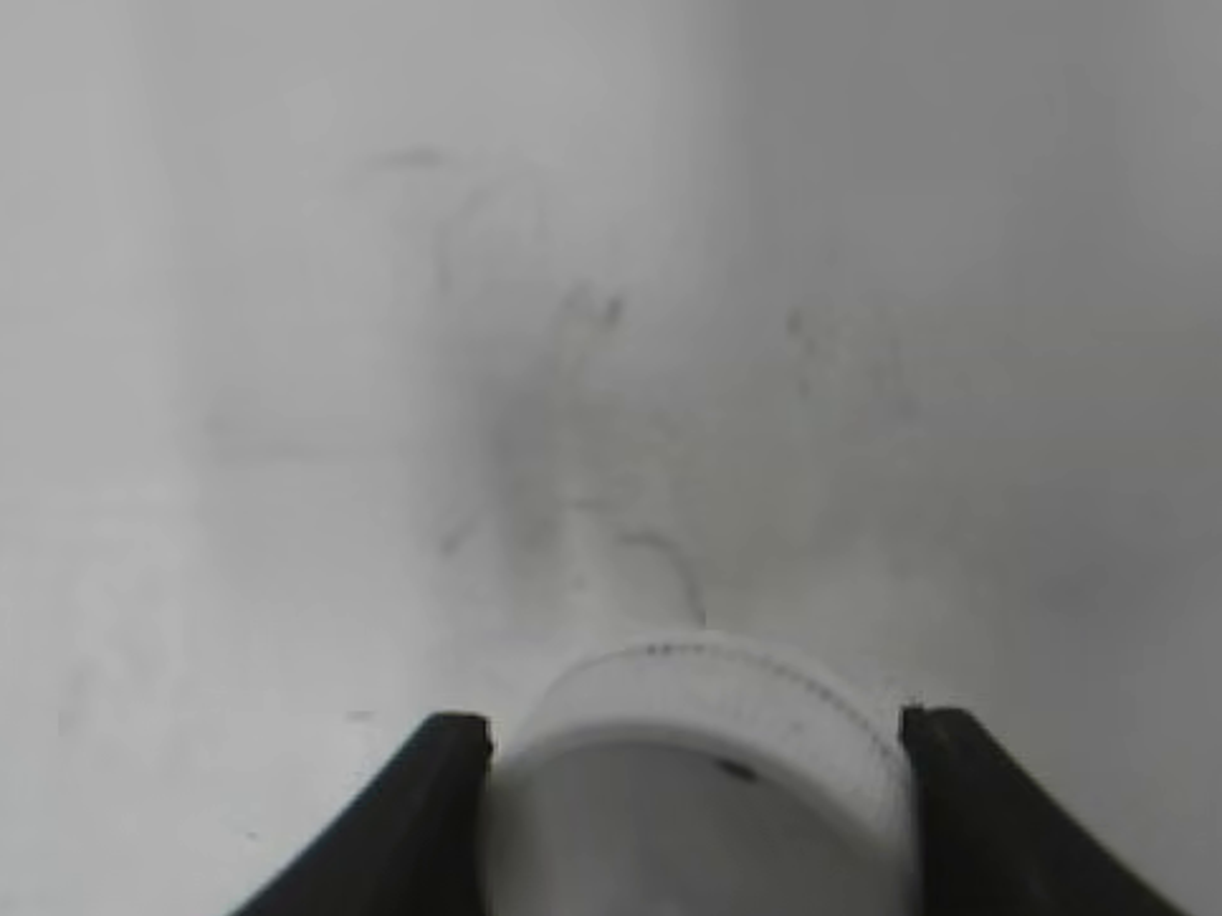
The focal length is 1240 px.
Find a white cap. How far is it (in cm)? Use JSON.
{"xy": [702, 848], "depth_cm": 9.8}
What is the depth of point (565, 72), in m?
0.13
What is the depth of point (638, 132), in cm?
12.7
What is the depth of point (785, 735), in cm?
9.7
